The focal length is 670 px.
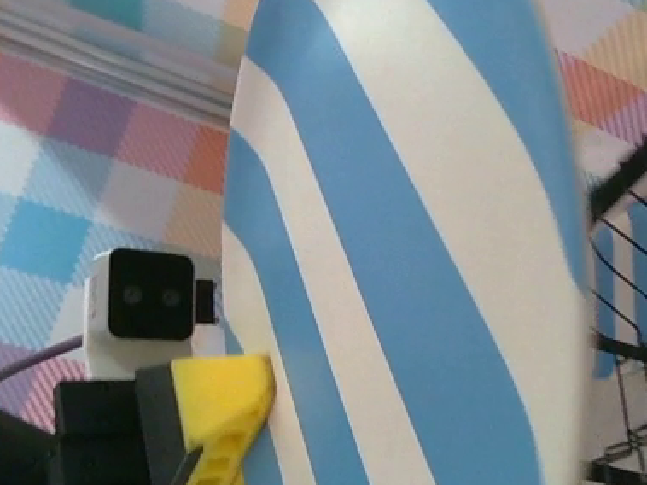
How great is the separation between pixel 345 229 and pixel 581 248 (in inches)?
3.30

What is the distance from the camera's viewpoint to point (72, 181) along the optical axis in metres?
0.882

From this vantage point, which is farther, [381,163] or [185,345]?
[185,345]

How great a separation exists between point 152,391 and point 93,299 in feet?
0.204

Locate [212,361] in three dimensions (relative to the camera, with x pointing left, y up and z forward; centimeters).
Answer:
(3.9, -4.2, 23.8)

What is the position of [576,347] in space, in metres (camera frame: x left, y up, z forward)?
(-0.034, -0.014, 0.087)

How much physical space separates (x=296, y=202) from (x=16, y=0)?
2.652ft

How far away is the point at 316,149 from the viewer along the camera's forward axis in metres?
0.186

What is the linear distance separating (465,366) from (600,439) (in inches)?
26.38

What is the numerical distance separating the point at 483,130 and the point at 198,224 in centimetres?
81.8

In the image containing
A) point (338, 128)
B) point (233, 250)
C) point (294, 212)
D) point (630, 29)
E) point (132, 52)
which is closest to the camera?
point (338, 128)

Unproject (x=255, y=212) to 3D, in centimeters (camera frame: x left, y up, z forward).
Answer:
(2.3, 1.0, 23.8)

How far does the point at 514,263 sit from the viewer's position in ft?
0.334

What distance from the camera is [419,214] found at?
13.2 centimetres

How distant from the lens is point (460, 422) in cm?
11.6

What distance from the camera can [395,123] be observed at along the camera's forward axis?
0.466 ft

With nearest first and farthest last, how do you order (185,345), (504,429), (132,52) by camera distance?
(504,429), (185,345), (132,52)

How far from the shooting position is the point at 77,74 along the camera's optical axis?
0.919m

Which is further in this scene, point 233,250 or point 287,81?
point 233,250

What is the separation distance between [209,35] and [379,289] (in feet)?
2.419

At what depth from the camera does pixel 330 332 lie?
178 millimetres

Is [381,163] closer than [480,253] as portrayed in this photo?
No

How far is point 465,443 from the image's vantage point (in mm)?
114
